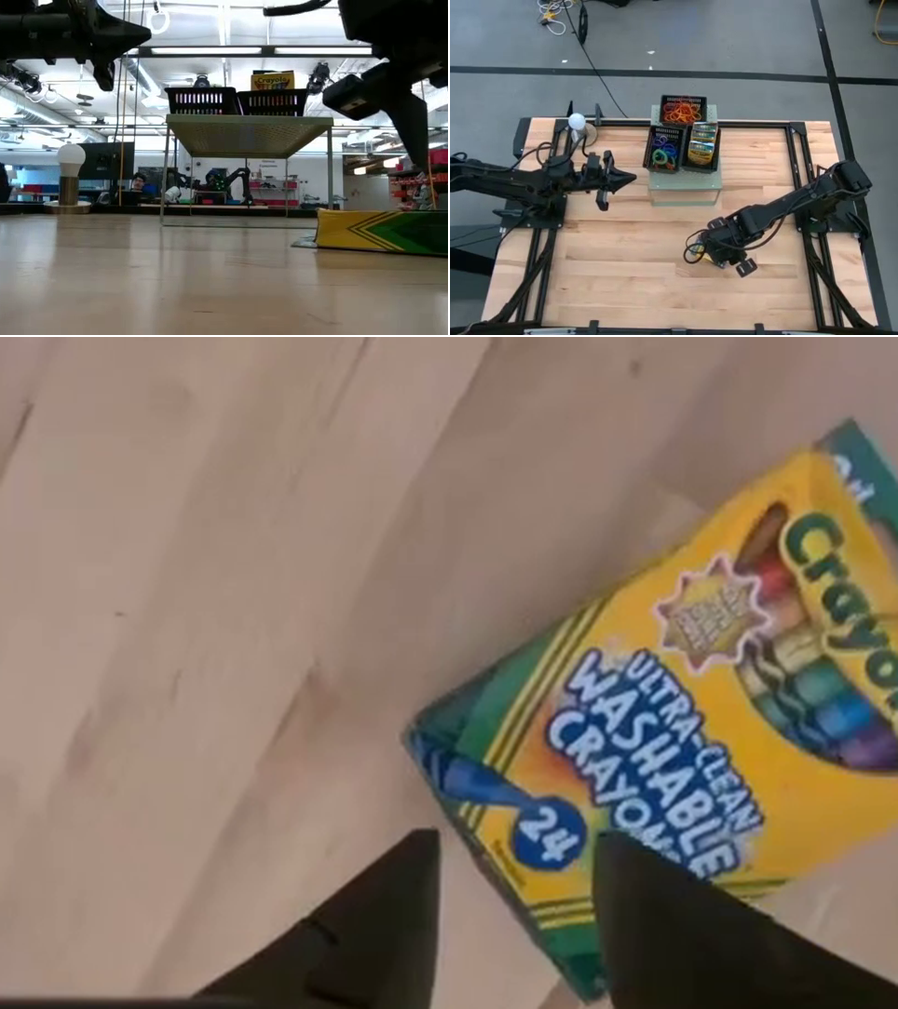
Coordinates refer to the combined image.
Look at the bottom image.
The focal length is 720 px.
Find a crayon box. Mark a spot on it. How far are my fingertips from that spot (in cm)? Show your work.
Where the fingertips would meet: pixel (530, 857), depth ≈ 10.9 cm
Crayon box: pixel (728, 696), depth ≈ 14.2 cm
Ahead = object depth − fingertip depth = 14.2 − 10.9 = 3.3 cm
Right of the fingertips ≈ 4.3 cm
Down from the fingertips ≈ -2.6 cm
Distance = √(ahead² + right² + down²) = √(3.3² + 4.3² + (-2.6)²) = 6.0 cm
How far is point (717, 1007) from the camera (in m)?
0.06
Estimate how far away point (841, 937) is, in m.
0.17
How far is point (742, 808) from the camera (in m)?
0.14
